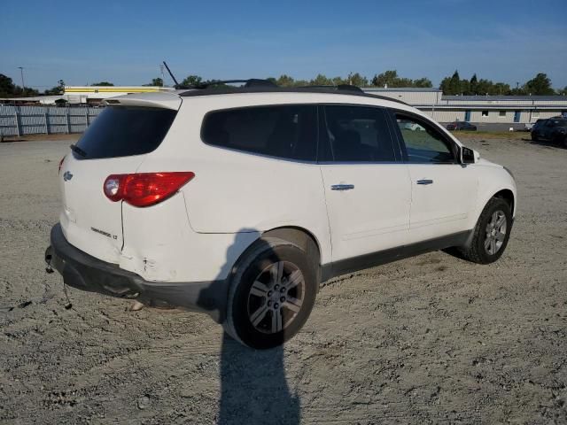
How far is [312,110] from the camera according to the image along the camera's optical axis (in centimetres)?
359

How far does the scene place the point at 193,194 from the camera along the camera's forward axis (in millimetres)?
2805

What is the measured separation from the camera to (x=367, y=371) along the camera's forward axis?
3002 mm

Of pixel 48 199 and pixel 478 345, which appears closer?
pixel 478 345

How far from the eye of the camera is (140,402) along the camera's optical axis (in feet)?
8.69

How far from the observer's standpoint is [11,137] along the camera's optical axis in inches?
999

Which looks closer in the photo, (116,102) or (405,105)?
(116,102)

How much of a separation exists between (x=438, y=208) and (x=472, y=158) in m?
0.75

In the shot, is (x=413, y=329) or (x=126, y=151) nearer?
(x=126, y=151)

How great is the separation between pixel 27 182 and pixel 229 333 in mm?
8741

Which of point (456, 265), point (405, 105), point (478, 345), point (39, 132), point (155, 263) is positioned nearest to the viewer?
point (155, 263)

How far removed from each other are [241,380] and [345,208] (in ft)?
4.98

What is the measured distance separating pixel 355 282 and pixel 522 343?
1.60m

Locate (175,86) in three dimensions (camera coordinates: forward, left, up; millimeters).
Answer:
(4121, 997, 1169)

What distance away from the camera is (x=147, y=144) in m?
2.91

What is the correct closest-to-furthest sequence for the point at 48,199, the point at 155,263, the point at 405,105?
the point at 155,263 < the point at 405,105 < the point at 48,199

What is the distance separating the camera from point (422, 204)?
13.8 feet

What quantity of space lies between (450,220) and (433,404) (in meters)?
2.34

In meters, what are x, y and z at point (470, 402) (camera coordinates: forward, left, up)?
(2.70, -1.14, -1.15)

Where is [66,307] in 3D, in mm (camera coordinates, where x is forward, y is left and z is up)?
(3566, 1743, -763)

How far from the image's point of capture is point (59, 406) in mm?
2590

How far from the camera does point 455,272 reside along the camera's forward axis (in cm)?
492

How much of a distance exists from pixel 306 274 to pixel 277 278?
24 cm
